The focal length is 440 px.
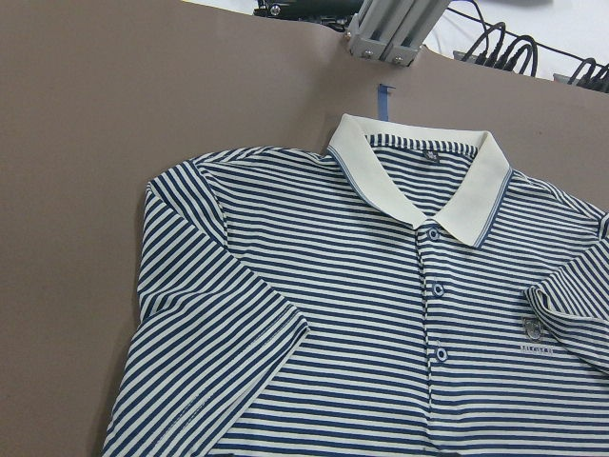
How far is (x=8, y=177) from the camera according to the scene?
304 mm

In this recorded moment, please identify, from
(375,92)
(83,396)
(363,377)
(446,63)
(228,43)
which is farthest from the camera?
(446,63)

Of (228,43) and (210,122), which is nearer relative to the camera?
(210,122)

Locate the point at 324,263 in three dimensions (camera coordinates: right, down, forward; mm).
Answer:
(15, 25, 347)

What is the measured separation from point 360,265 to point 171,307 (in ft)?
0.482

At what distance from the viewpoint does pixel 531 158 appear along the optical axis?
1.513 ft

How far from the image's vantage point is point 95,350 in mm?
281

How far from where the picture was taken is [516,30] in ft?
2.295

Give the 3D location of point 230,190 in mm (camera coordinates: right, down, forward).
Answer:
(-58, -31, 345)

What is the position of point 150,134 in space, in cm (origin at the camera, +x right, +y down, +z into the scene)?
(-12.1, -7.5, 34.6)

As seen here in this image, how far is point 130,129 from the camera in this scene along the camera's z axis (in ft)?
1.126

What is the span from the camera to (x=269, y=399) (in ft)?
0.973

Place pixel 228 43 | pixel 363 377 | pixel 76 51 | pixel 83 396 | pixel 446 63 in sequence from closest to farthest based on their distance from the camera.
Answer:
pixel 83 396 < pixel 363 377 < pixel 76 51 < pixel 228 43 < pixel 446 63

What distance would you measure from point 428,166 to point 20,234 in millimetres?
333

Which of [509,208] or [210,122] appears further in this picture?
[509,208]

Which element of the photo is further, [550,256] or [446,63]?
[446,63]

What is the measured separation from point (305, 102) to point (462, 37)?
375 mm

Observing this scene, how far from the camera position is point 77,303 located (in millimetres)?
288

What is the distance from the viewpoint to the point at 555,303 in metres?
0.393

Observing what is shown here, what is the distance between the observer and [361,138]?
1.258ft

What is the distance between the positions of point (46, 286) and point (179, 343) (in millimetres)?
93

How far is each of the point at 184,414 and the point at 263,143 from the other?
0.710 ft

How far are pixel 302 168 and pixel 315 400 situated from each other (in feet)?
0.594
